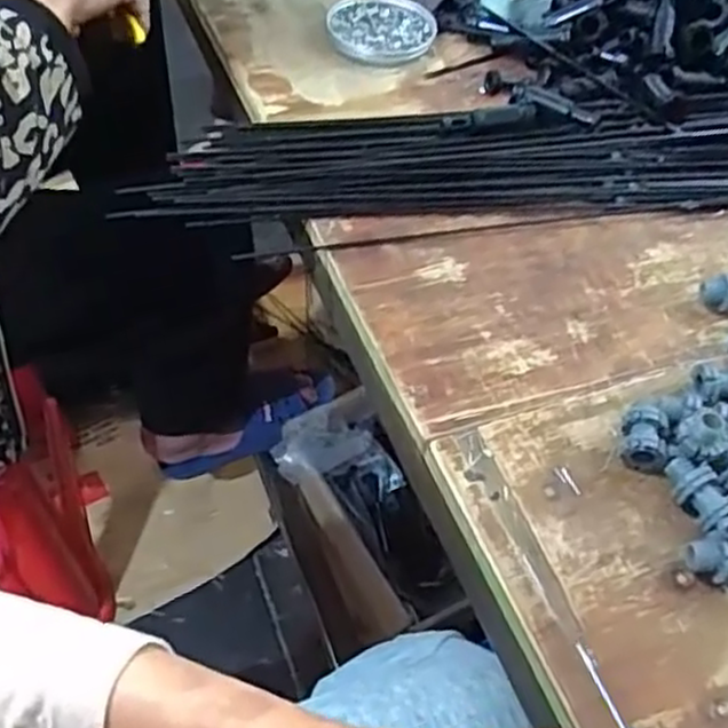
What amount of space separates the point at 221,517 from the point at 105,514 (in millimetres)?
163

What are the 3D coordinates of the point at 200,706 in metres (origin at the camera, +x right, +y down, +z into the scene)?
(-0.059, 0.124, 0.304)

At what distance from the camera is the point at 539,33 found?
673 mm

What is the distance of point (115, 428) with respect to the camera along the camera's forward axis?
1.30 metres

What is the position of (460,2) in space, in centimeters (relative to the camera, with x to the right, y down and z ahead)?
(8.2, -30.7, 70.7)

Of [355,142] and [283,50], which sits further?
[283,50]

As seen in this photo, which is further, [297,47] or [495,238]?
[297,47]

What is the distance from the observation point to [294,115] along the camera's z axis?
0.62m

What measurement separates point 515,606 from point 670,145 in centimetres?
36.6

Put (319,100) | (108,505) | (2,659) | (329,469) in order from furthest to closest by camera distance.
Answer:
(108,505), (329,469), (319,100), (2,659)

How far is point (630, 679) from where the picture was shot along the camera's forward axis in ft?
1.22

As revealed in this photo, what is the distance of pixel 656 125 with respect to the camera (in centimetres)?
59.9

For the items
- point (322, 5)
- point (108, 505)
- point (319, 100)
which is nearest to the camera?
point (319, 100)

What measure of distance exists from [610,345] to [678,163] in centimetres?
17.5

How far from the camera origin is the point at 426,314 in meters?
0.50

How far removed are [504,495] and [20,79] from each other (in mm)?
381

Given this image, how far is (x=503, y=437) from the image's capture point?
45.1cm

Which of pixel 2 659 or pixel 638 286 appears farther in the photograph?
pixel 638 286

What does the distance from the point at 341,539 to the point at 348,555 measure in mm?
21

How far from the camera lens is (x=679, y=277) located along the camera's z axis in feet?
1.77

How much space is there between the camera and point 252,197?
548 mm

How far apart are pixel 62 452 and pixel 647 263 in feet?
2.98

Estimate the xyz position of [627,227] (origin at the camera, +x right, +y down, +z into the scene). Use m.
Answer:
(0.179, -0.093, 0.565)
